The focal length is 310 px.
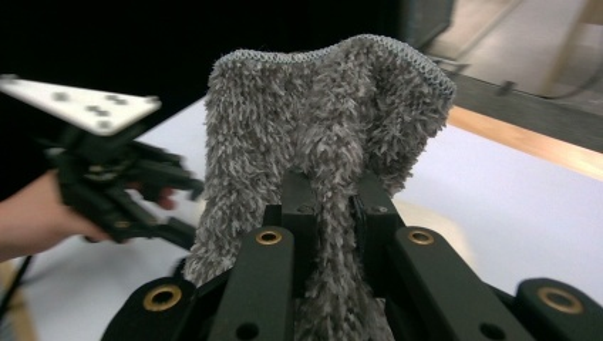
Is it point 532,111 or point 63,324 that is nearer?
point 63,324

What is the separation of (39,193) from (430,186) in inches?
14.98

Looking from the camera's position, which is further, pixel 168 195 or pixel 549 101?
pixel 549 101

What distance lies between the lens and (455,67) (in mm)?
1611

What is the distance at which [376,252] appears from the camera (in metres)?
0.08

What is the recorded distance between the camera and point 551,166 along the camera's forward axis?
1.138 ft

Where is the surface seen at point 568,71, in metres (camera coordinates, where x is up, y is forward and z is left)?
(0.453, 1.411, -1.229)

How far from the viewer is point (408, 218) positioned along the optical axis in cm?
33.0

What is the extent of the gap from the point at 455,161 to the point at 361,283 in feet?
1.12

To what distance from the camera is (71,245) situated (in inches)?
14.90

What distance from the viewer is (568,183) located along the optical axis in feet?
1.08

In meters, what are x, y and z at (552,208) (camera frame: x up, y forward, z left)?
(-0.039, 0.312, -0.256)

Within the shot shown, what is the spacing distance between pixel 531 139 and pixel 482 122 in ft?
0.20

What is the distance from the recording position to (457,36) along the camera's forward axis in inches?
71.24

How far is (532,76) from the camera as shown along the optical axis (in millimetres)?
1468

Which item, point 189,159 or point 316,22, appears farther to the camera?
point 316,22

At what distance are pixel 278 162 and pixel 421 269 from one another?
0.07m
